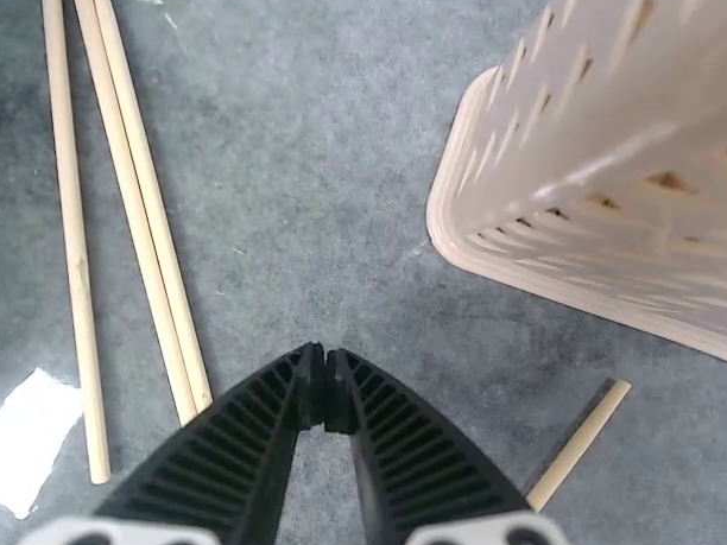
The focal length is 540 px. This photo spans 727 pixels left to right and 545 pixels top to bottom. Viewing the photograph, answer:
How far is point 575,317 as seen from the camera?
0.19 meters

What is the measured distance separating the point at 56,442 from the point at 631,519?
0.627ft

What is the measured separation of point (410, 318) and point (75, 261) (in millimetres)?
109

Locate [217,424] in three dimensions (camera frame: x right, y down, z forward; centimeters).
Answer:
(-2.7, 2.8, 10.0)

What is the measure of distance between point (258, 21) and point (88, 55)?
5.6cm

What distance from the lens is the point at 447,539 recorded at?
7.5 cm

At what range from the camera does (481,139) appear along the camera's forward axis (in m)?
0.15

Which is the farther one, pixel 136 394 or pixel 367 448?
pixel 136 394

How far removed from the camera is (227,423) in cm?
10.1

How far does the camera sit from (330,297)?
0.591 ft

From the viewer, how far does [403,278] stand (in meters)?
0.18

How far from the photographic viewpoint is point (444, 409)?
0.598 feet

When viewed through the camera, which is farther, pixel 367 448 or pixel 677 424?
pixel 677 424

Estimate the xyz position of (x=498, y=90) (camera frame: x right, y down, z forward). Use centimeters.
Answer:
(3.7, -4.9, 14.8)

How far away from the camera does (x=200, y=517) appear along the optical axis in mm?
81

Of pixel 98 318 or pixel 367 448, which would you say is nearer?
pixel 367 448

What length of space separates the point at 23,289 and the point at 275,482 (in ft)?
0.40
